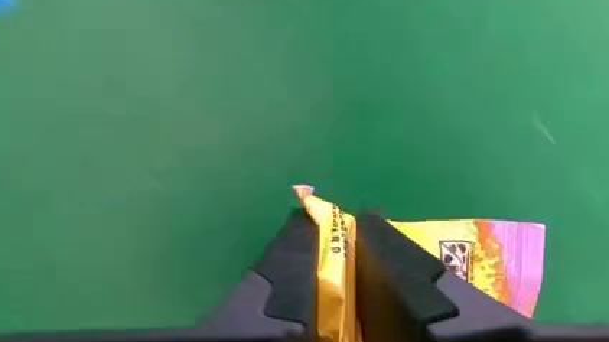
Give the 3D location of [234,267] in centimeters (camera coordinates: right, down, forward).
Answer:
(-1.9, 2.6, 12.9)

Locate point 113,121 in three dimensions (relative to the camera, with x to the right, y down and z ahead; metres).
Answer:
(-0.054, -0.014, 0.130)

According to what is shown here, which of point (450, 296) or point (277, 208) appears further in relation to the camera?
point (277, 208)

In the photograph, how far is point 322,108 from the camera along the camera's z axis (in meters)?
0.127

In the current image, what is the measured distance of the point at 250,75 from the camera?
128mm

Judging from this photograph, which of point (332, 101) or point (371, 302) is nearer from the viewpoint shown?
point (371, 302)

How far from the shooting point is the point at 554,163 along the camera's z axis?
0.410 feet

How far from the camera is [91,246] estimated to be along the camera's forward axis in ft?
0.429

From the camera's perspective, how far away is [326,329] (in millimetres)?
87

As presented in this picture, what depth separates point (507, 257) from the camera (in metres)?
0.114

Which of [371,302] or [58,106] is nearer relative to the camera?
[371,302]

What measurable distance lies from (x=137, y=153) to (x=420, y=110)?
79 mm

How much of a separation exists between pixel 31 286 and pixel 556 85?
6.10 inches

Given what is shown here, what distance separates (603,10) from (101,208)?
0.482 feet

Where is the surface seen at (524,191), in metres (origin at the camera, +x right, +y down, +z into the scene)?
(0.058, 0.005, 0.125)

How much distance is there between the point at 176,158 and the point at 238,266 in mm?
34

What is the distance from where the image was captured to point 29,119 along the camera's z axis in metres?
0.131

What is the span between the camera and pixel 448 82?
126 millimetres

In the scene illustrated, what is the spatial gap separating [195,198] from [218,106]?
26 millimetres

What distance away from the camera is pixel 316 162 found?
0.419ft

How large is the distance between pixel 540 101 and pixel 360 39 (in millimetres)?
51
